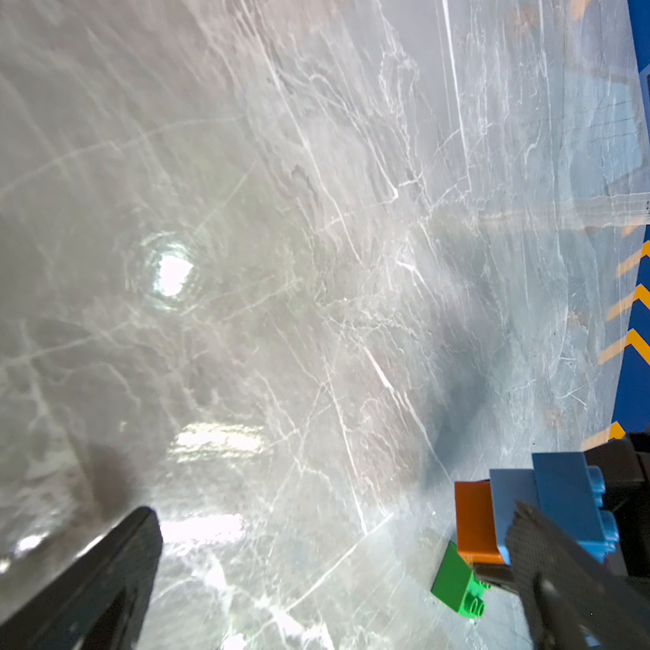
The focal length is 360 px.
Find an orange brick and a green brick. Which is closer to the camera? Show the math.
Orange brick: pixel (476, 529), depth: about 17.3 cm
Green brick: pixel (458, 590), depth: about 22.4 cm
Compare the depths: 17.3 < 22.4
Closer to the camera: orange brick
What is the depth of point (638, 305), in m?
0.690
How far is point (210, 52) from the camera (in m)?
0.102
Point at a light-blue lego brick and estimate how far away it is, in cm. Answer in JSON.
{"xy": [512, 483], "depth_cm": 16.4}
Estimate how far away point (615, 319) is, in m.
0.543
